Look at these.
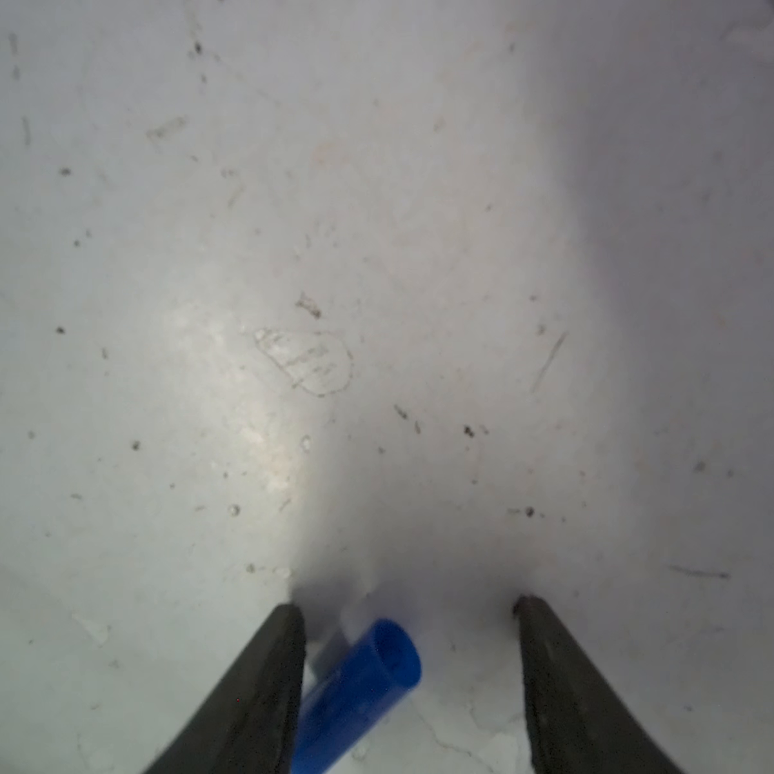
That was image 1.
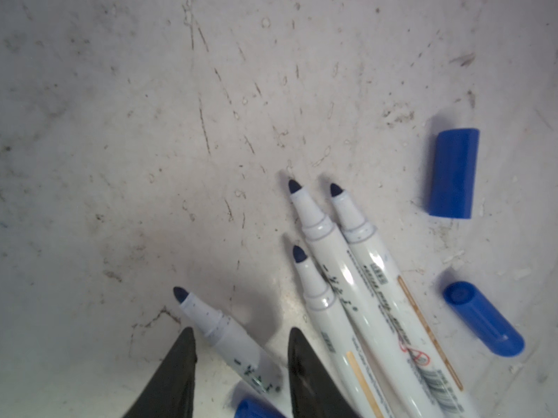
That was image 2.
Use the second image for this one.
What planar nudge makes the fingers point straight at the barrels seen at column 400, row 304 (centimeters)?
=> The end effector points straight at the barrels seen at column 400, row 304 after shifting 6.5cm right and 1.1cm up.
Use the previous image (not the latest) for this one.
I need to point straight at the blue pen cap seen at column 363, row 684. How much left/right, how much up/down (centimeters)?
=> For the TCP to aim directly at the blue pen cap seen at column 363, row 684, the required in-plane correction is 0.8cm left and 0.5cm down.
